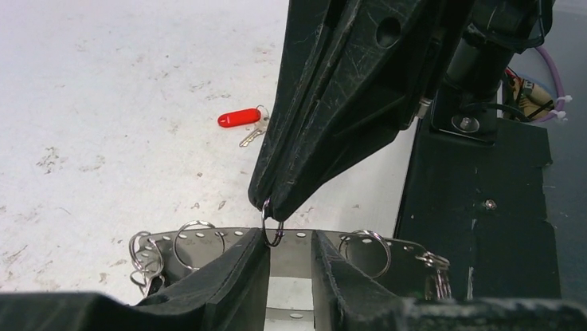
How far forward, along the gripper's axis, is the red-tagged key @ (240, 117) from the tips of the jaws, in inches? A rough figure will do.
9 in
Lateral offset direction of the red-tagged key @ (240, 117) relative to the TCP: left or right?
Left
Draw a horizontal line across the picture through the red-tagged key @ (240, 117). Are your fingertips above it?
No
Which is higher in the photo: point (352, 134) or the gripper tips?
Point (352, 134)
